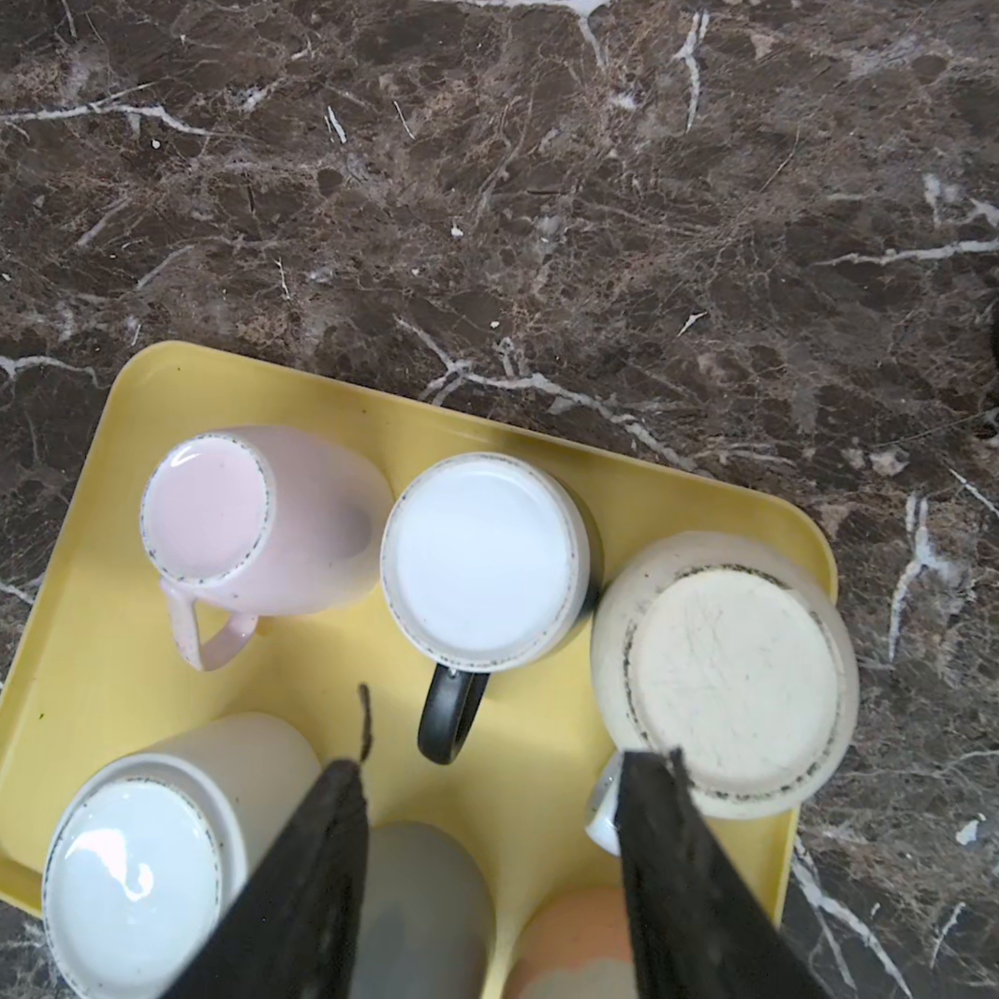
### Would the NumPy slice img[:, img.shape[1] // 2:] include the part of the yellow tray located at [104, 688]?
No.

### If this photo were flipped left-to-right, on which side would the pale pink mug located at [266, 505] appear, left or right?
Right.

